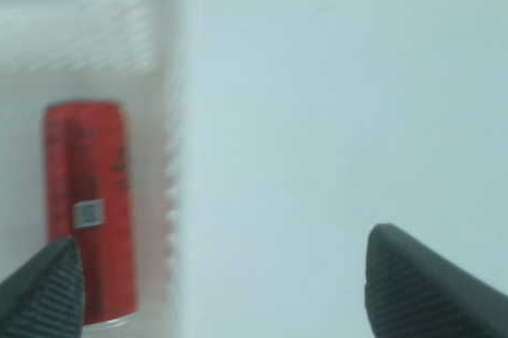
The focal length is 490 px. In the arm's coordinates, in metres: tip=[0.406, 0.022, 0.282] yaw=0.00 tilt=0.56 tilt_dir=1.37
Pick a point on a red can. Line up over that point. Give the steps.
Red can: at (88, 205)
Spot straight below the gripper: (181, 247)
Offset right in the picture: about -0.057 m
Offset up in the picture: about 0.027 m
Picture right, in the arm's axes = (cos(yaw), sin(yaw)) = (cos(0.00), sin(0.00)) = (1.000, 0.000)
Picture up, in the arm's axes = (-sin(yaw), cos(yaw)) = (0.000, 1.000)
Move = offset right * picture right + offset up * picture up = -0.057 * (1.000, 0.000) + 0.027 * (0.000, 1.000) = (-0.057, 0.027) m
New position = tip + move = (0.406, 0.022) + (-0.057, 0.027) = (0.349, 0.049) m
Length of the move = sqrt((-0.057)^2 + 0.027^2) = 0.063 m
Already lined up (within 0.02 m)? 0.063 >= 0.02, so no
